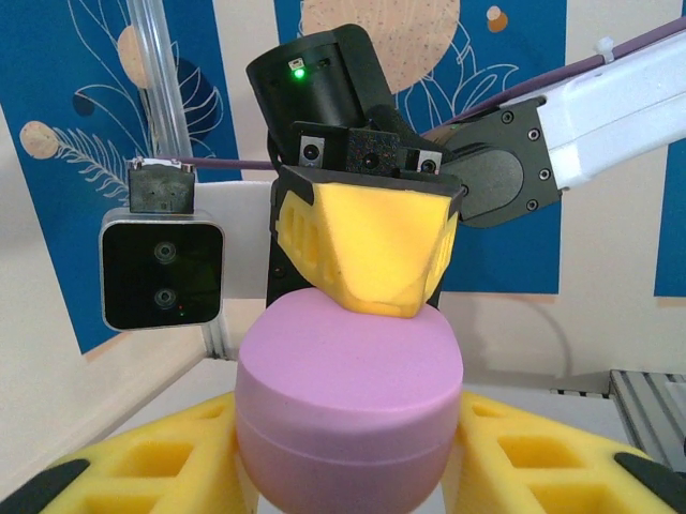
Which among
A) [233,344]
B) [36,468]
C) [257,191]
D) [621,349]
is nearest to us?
[257,191]

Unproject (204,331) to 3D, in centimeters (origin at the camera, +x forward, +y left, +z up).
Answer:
(87.8, 29.1, -15.7)

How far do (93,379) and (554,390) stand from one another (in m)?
0.723

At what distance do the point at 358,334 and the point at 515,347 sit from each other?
68.8cm

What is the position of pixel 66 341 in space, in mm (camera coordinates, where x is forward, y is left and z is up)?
(599, 397, -122)

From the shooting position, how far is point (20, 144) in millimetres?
545

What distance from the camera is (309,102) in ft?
0.696

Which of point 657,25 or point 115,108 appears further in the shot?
point 115,108

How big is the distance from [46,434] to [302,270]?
65.0 centimetres

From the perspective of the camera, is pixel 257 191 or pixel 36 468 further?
pixel 36 468

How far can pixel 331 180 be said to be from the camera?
0.111 meters

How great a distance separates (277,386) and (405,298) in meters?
0.035

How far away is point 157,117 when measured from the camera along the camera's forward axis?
0.755 meters

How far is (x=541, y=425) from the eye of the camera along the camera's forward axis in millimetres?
71

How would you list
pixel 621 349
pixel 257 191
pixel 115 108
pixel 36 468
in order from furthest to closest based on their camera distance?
pixel 115 108 → pixel 621 349 → pixel 36 468 → pixel 257 191

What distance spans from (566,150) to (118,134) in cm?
68.8

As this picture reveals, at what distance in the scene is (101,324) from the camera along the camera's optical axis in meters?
0.651

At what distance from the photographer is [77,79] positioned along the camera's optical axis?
61.9 centimetres

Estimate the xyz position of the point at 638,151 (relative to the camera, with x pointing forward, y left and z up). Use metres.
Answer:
(0.227, -0.161, 0.057)

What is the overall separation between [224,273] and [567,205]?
58.1 centimetres

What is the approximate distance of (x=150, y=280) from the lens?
0.150 metres

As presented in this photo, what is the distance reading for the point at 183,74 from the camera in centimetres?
75.2
